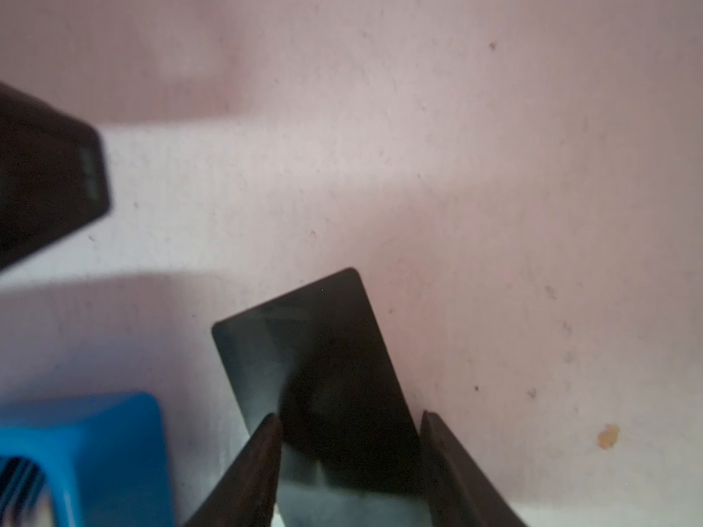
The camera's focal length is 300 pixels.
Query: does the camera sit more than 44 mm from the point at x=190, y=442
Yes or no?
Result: Yes
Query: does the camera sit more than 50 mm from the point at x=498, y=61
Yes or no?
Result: Yes
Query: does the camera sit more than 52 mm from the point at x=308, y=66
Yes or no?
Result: Yes
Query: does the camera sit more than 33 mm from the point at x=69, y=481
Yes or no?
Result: Yes
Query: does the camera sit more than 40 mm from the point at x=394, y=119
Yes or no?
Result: Yes
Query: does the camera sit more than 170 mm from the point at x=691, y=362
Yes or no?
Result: No
